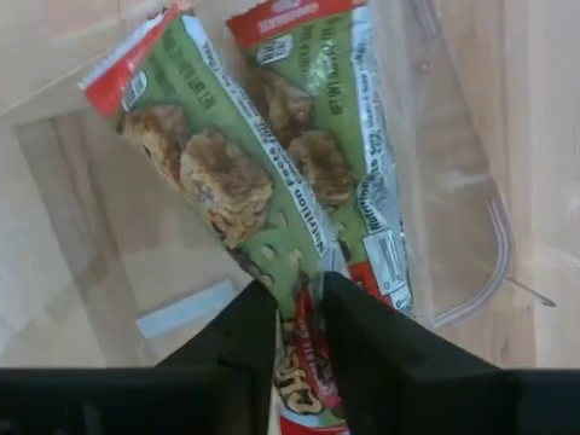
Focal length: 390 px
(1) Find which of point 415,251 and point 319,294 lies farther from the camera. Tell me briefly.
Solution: In this photo, of point 415,251 and point 319,294, the more distant one is point 415,251.
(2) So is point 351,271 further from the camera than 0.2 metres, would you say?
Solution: nope
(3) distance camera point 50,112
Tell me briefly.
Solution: The depth of point 50,112 is 0.125 metres.
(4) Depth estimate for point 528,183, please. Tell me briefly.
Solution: The distance from the camera to point 528,183 is 0.159 metres.
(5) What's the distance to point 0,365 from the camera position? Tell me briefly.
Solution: In this image, the depth of point 0,365 is roughly 0.144 metres.
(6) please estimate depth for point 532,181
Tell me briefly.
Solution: In this image, the depth of point 532,181 is roughly 0.159 metres.
